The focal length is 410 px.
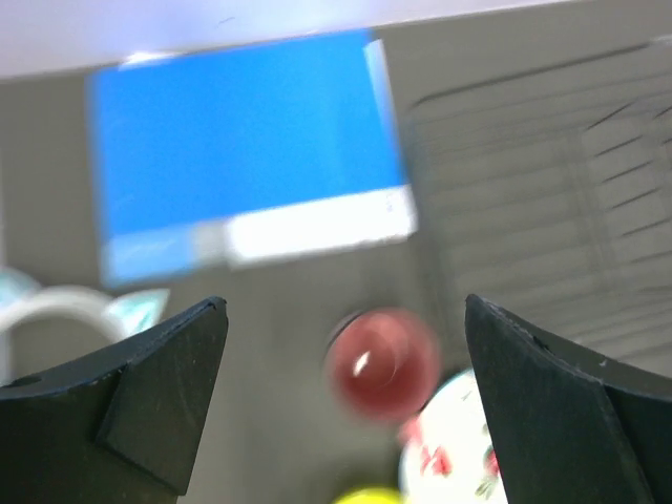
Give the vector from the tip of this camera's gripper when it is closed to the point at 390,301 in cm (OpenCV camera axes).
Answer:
(5.1, 3.3, 28.7)

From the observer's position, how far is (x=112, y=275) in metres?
0.429

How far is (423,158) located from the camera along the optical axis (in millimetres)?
461

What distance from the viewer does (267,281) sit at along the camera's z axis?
435 mm

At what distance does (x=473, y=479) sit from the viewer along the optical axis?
40.9 cm

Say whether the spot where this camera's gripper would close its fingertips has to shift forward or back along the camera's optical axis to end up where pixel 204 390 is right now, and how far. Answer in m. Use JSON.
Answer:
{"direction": "back", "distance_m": 0.022}

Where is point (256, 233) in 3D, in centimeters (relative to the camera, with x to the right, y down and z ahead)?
(-8.9, -2.0, 43.2)

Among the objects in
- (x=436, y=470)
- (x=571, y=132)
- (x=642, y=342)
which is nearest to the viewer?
(x=436, y=470)

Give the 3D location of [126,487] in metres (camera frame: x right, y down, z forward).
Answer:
(-0.044, 0.048, 0.084)

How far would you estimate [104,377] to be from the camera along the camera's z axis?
0.252 feet

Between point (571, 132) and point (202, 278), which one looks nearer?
point (202, 278)

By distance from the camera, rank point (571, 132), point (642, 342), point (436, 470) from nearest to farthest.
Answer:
point (436, 470), point (642, 342), point (571, 132)

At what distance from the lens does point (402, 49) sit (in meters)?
0.479

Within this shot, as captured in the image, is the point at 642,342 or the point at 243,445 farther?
the point at 642,342

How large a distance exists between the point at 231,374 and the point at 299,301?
101mm

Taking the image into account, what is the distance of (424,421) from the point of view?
41.3 centimetres

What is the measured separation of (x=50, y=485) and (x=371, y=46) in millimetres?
504

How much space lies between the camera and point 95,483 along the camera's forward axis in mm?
74

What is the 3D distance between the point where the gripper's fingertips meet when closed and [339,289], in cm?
28.8

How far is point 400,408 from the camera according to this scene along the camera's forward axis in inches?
12.25

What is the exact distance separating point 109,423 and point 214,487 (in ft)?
1.285

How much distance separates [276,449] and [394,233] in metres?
0.253

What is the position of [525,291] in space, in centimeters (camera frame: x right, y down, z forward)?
(19.9, 4.2, 44.2)

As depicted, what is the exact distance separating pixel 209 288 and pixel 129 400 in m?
0.361

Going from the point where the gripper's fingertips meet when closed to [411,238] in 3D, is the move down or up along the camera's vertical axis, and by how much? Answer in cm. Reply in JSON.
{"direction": "up", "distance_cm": 3.4}

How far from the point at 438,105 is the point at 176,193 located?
30.9 cm
